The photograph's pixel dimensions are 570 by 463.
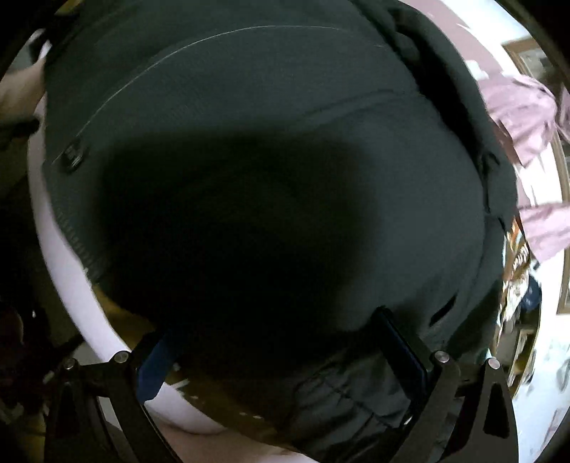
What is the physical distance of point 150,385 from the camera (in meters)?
0.064

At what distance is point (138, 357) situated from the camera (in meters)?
0.066

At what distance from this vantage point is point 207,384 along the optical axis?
10.0 centimetres

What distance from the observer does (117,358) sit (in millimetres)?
62

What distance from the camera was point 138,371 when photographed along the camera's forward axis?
60mm

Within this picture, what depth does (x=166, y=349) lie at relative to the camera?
0.272ft

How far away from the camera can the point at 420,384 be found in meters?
0.061
